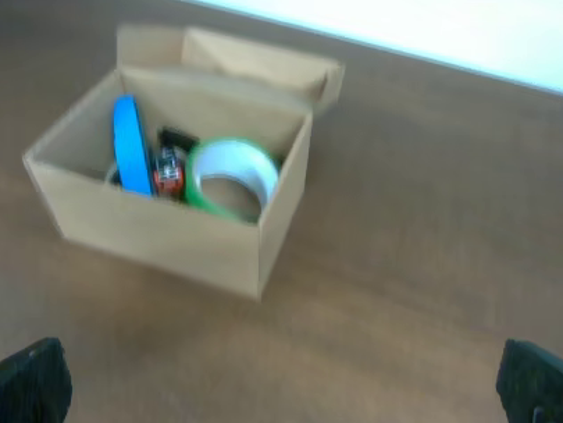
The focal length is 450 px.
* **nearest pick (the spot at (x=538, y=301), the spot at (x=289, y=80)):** the spot at (x=538, y=301)
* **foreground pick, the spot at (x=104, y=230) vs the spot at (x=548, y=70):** the spot at (x=104, y=230)
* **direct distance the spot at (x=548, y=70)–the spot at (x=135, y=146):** 55 centimeters
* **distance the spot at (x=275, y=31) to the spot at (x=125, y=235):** 44 centimeters
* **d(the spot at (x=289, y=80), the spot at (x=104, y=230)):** 27 centimeters
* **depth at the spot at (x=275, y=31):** 67 centimeters
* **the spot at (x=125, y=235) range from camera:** 37 centimeters
